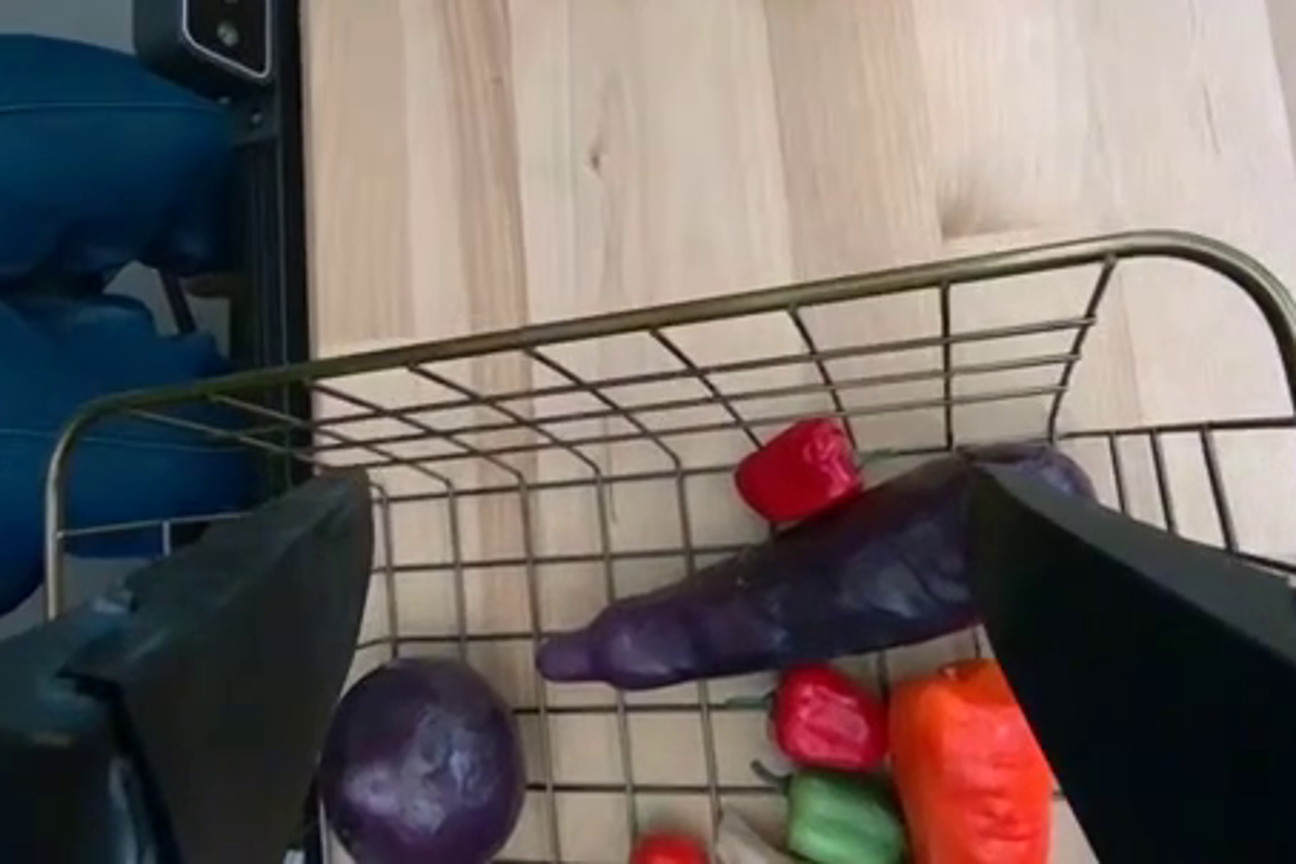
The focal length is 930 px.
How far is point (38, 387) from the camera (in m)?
0.69
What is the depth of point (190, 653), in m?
0.07
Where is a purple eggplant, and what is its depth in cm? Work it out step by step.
Pixel: (842, 585)
Opposite edges: (792, 527), (846, 653)
Size in the image = √((846 - 792)² + (653 - 527)²) = 137 px
Real size ≈ 3.8 cm
Depth = focal length · real size / size in the image = 930 · 3.8 / 137 = 25.8 cm
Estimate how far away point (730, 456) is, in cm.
31.0
